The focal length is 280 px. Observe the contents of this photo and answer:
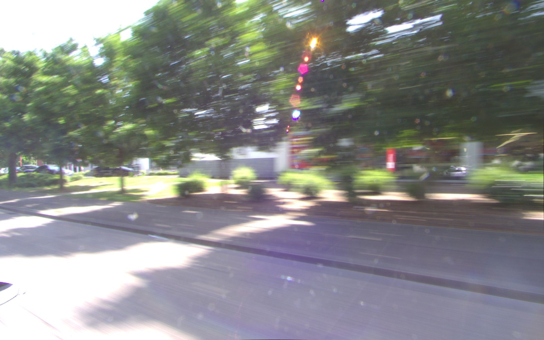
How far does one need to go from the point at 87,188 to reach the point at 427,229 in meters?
21.5

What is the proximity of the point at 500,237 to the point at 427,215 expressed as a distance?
1.96 metres

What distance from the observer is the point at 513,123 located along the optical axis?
6.71 metres

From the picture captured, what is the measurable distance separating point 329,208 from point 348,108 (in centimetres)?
310

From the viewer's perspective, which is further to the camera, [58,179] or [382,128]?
[58,179]

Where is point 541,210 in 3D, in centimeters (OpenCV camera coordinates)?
(716, 90, 740)

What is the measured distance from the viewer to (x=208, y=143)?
1252 centimetres

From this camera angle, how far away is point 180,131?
1111cm

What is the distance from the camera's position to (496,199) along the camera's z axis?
808 cm

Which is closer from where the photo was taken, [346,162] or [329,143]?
[329,143]

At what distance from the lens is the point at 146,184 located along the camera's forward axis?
20745mm

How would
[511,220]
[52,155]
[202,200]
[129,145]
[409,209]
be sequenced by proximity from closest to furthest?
1. [511,220]
2. [409,209]
3. [202,200]
4. [129,145]
5. [52,155]

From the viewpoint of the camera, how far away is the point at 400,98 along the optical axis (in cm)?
518

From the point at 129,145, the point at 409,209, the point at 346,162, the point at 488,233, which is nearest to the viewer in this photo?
the point at 488,233

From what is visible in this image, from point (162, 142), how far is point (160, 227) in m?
8.96

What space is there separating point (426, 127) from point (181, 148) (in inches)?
407

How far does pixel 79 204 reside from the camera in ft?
39.7

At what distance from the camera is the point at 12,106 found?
55.6 ft

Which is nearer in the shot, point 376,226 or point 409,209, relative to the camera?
point 376,226

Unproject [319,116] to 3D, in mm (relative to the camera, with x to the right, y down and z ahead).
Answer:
(1136, -1382, 6757)

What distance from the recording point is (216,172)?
24.0 m

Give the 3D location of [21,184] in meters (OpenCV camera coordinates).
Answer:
(-21.46, 0.72, 23.80)

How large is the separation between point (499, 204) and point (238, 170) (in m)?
14.2
